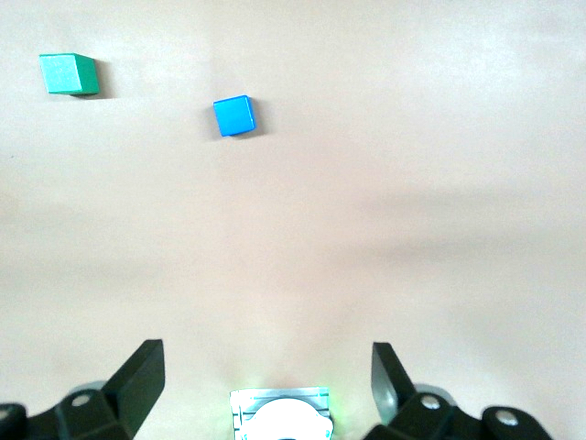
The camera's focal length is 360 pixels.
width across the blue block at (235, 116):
5.4 centimeters.
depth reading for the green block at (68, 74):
48.1 centimeters.
